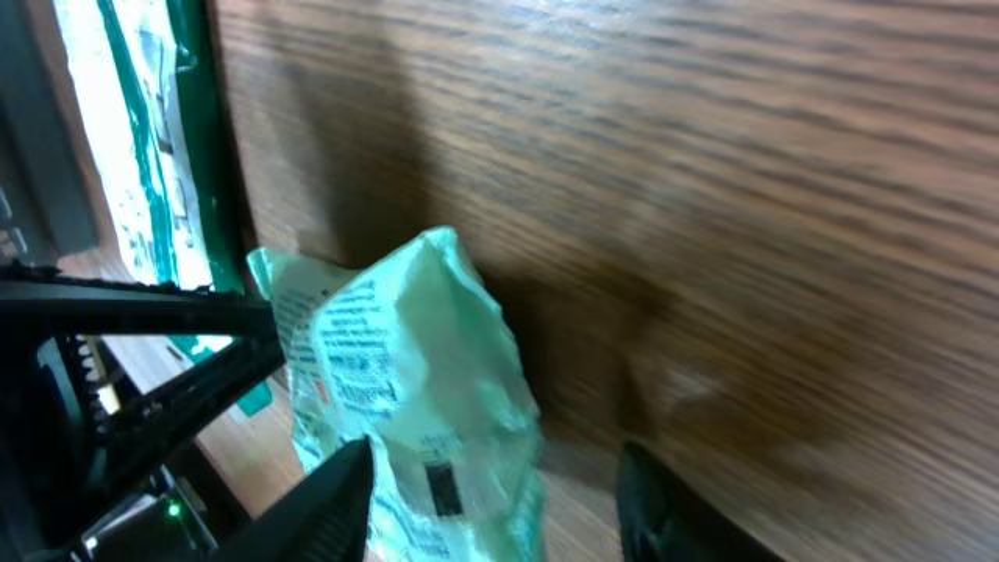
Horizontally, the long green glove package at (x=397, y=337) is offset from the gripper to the left.
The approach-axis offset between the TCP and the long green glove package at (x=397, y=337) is 0.5 in.
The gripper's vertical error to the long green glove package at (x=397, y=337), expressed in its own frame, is 0.8 in up.
